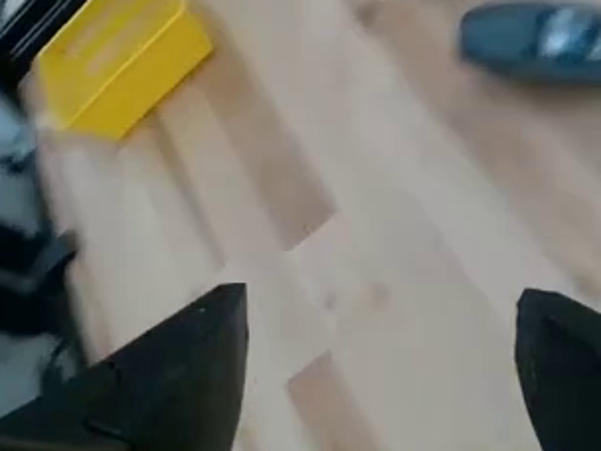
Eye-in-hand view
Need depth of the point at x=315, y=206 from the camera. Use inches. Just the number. 17.2
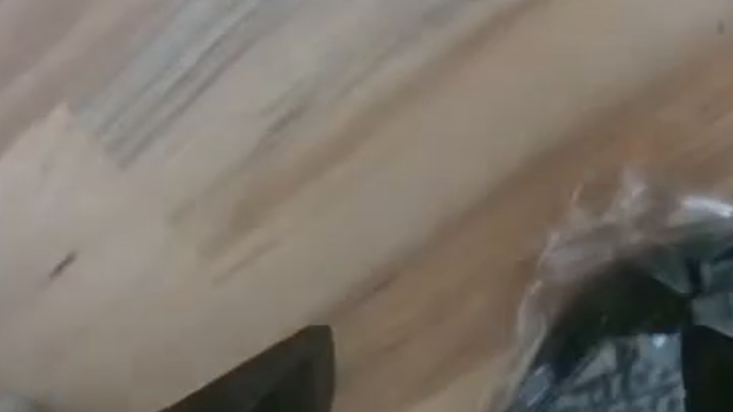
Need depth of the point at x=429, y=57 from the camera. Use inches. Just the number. 4.6
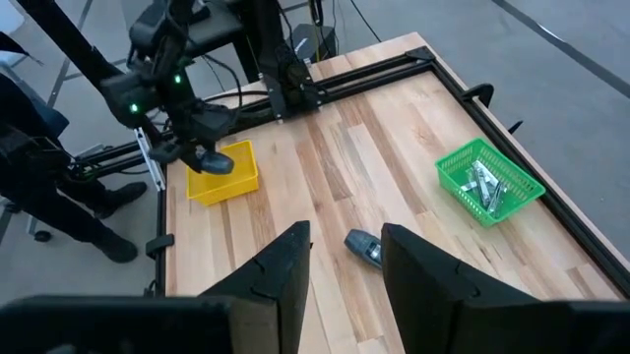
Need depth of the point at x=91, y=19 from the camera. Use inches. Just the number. 144.0
